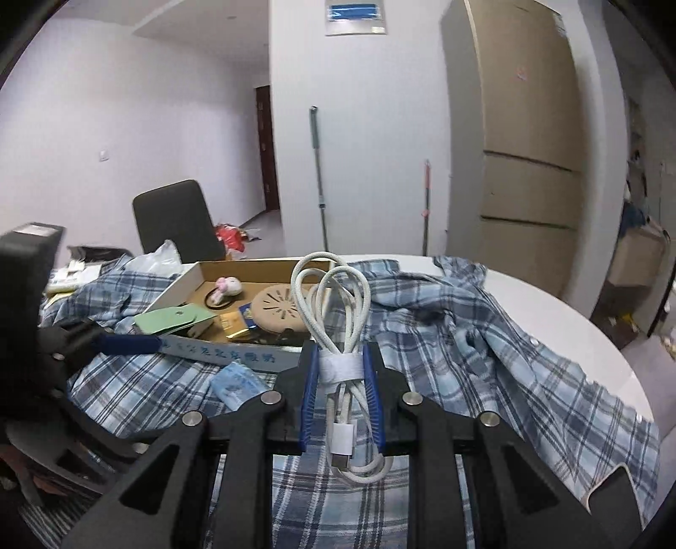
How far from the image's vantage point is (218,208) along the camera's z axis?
282.0 centimetres

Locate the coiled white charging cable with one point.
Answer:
(338, 338)

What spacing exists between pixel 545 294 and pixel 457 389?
11.74 inches

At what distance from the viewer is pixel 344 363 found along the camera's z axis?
11.3cm

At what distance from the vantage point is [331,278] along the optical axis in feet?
0.474

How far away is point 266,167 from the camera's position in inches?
151.64

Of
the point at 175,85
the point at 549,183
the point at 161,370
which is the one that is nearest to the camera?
the point at 161,370

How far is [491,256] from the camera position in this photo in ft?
2.989

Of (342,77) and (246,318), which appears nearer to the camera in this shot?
(246,318)

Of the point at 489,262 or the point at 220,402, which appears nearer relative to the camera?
the point at 220,402

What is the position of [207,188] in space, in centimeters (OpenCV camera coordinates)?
(-145.7, -105.5, 254.7)

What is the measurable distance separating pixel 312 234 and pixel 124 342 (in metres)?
1.385

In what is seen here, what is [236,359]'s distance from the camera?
0.807ft

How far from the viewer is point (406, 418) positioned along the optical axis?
0.237 feet

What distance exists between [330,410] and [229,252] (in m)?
2.375

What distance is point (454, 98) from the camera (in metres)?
0.931

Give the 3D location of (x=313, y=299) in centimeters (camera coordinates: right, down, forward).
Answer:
(-1.2, 0.9, 13.3)

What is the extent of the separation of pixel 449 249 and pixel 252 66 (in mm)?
3906
